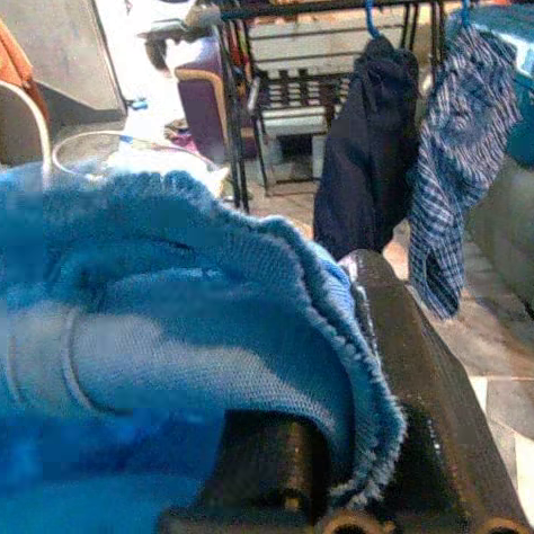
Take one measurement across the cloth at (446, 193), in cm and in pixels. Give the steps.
Real span ~ 40.2 cm
Endpoints: (416, 289), (496, 39)
Apparent span = sqrt((496 - 416)**2 + (289 - 39)**2) = 262 px
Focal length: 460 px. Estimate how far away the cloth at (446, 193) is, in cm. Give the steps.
Distance = focal length * real span / apparent span = 460 * 40.2 / 262 = 70.6 cm
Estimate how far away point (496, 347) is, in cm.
113.3
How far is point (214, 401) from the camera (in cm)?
6.2
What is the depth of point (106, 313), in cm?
6.6
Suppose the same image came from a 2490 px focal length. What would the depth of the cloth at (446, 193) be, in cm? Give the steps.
Distance = focal length * real span / apparent span = 2490 * 40.2 / 262 = 382.1 cm
